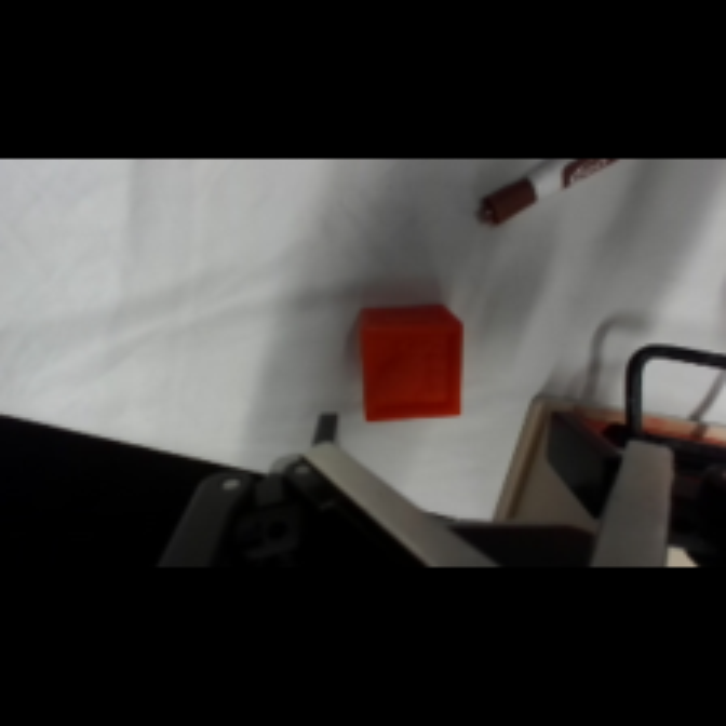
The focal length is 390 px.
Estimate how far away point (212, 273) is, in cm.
24.7
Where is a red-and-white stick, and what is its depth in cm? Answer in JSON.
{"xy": [510, 199], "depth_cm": 22.6}
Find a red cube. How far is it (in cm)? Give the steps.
Position in the image: (409, 361)
Opposite edges: (361, 363), (461, 363)
Span in the image = 461 - 361 = 100 px
Real span ≈ 5.6 cm
Distance = focal length × real span / span in the image = 390 × 5.6 / 100 = 21.8 cm
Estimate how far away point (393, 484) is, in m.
0.30
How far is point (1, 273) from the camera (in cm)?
24.4
